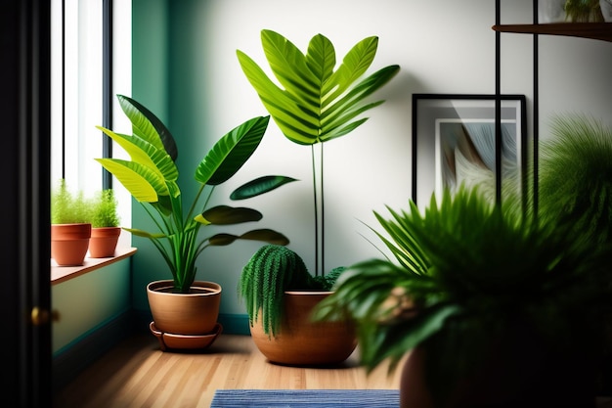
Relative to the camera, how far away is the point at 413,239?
53.1 inches

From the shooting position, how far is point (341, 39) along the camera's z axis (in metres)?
3.46

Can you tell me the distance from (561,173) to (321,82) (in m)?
1.27

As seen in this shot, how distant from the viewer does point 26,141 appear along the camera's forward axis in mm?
1117

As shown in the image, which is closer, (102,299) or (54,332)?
(54,332)

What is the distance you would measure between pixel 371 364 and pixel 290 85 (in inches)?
93.0

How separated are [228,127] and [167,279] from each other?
930 millimetres

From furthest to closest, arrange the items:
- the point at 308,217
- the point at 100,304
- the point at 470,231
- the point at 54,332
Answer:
the point at 308,217, the point at 100,304, the point at 54,332, the point at 470,231

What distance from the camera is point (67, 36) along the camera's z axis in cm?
279

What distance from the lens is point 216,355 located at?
298 centimetres

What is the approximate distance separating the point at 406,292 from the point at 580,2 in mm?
1663

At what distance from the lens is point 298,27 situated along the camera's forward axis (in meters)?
3.47

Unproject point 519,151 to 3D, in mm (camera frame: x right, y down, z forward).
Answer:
(1196, -296, 3430)

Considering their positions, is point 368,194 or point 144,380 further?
point 368,194

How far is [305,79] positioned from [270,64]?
0.20 meters

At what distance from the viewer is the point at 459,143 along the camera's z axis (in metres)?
3.43

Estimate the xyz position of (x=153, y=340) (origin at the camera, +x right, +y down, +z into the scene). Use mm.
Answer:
(-815, 723, 3260)

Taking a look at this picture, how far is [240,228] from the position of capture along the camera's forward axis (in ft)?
11.5

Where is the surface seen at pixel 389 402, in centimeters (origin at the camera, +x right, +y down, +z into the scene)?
(31, 73, 227)

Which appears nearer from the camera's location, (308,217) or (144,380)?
(144,380)

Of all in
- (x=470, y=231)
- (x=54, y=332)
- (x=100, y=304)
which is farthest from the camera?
(x=100, y=304)

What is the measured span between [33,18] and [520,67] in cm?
292

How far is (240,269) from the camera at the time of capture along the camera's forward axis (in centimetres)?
351
